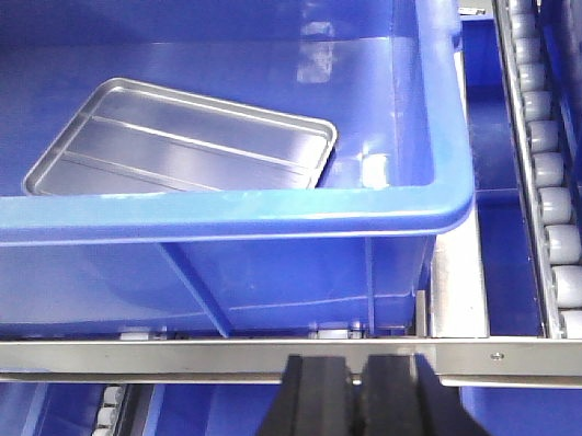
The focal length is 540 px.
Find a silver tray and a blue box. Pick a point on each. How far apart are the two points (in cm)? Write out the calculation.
Silver tray: at (182, 148), depth ≈ 49.3 cm
Blue box: at (274, 209), depth ≈ 24.0 cm
Gap across the image ≈ 13.8 cm
Depth gap = 49.3 − 24.0 = 25.3 cm
Total distance = √(gap across the image² + depth gap²) = √(13.8² + 25.3²) = 28.8 cm
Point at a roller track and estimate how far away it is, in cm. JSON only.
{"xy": [548, 197], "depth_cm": 45.0}
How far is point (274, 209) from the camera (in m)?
0.240
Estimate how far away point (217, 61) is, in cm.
54.8
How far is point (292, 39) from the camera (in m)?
0.553
